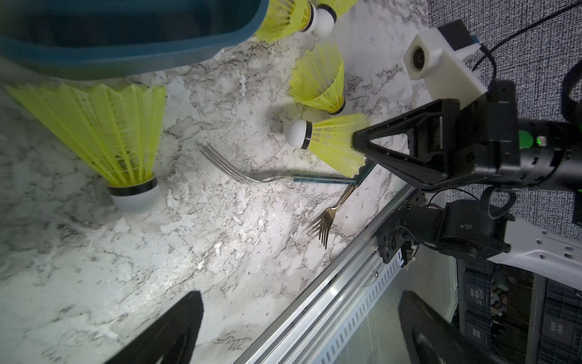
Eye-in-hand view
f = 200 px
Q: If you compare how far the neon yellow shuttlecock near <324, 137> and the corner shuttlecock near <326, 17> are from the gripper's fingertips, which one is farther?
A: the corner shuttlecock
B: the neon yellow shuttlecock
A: A
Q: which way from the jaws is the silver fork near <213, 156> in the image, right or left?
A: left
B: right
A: A
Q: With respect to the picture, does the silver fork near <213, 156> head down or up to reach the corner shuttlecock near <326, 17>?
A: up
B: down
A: A
